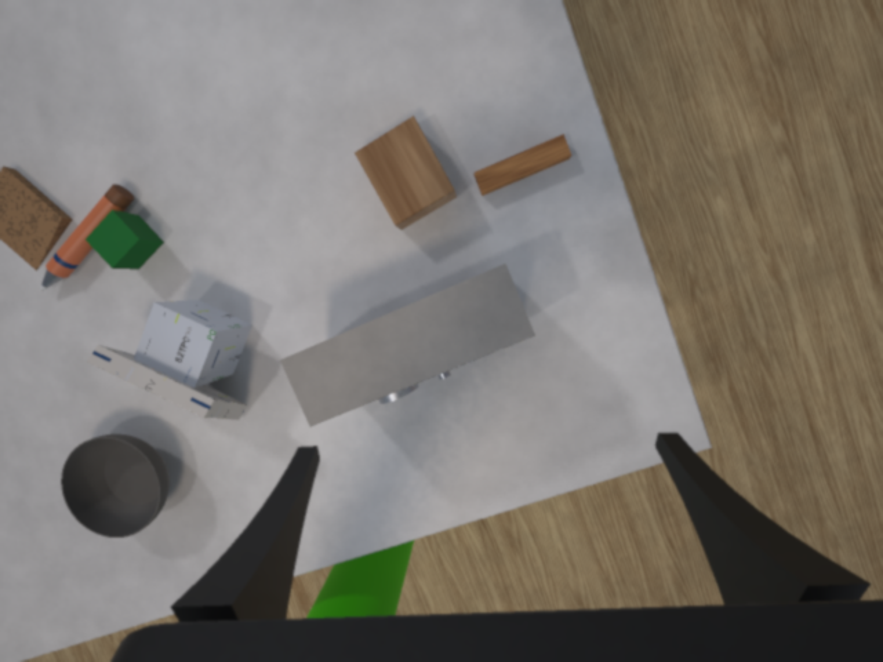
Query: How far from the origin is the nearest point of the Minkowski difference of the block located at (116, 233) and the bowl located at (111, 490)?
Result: Approximately 143 millimeters
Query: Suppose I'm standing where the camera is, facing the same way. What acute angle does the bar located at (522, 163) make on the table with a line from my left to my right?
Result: Approximately 22 deg
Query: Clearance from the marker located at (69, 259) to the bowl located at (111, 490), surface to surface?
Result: Approximately 140 millimeters
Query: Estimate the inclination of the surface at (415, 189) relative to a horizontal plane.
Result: Approximately 0 deg
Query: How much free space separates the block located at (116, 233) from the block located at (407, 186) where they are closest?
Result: Approximately 191 millimeters
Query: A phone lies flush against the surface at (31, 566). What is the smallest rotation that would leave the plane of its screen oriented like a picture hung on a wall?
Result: Approximately 90 deg
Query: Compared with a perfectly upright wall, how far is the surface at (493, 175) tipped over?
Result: Approximately 90 deg
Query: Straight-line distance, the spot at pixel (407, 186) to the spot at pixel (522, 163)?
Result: Approximately 93 millimeters
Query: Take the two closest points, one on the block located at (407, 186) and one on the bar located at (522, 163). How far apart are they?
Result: Approximately 19 millimeters
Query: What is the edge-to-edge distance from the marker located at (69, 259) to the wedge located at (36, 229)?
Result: Approximately 14 millimeters
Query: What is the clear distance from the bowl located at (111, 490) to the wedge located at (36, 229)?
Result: Approximately 163 millimeters
